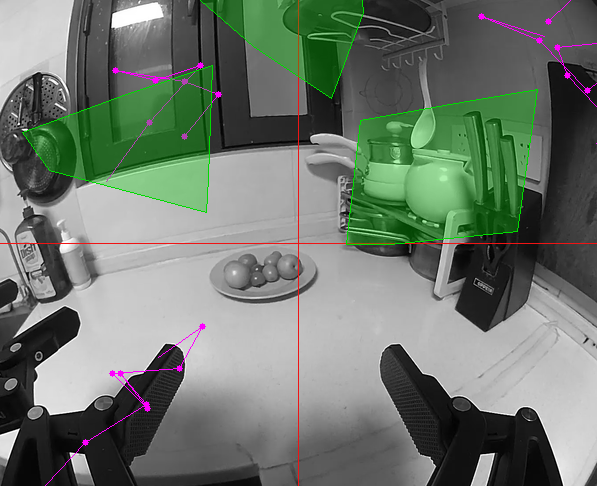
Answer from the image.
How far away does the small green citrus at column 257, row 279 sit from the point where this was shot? around 51.3 centimeters
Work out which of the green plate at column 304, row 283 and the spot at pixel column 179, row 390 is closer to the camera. the spot at pixel column 179, row 390
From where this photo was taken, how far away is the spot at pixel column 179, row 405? around 26.0 centimeters
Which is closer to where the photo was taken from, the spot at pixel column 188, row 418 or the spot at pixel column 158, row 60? the spot at pixel column 188, row 418
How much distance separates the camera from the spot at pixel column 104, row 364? around 30.9 centimeters
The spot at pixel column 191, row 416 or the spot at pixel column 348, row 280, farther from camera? the spot at pixel column 348, row 280
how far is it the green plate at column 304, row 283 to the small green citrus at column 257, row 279 around 9.3 centimeters
